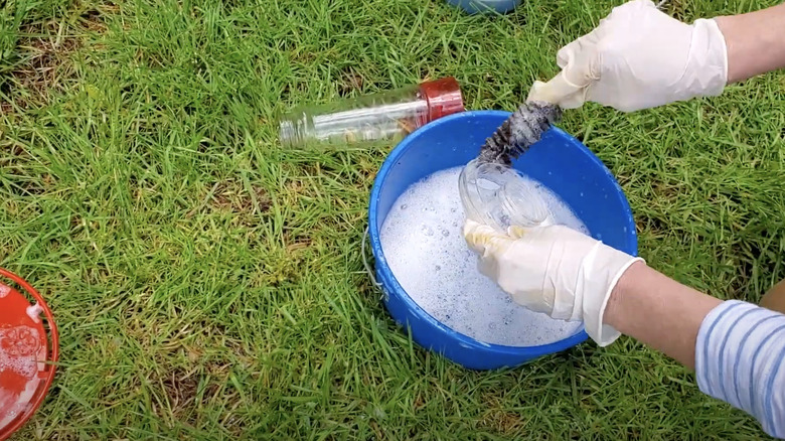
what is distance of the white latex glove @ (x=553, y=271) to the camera Its depth is about 1.04 meters.
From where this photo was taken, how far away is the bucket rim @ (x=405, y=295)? Close to 1.11 meters.
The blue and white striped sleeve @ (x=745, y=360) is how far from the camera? It's about 0.91 meters away.
